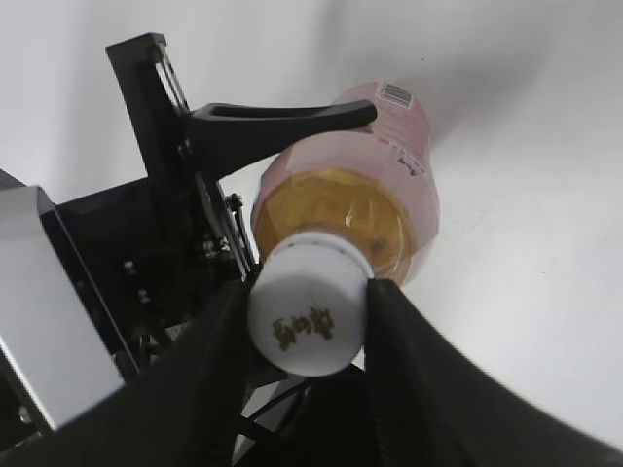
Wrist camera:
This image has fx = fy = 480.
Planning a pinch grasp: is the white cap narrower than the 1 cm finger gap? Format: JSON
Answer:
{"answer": false}
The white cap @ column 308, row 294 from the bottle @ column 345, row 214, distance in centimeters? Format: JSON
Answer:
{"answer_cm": 3.9}
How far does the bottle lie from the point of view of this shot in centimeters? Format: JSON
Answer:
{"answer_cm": 13.0}
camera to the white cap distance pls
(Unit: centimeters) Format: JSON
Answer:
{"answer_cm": 9.5}
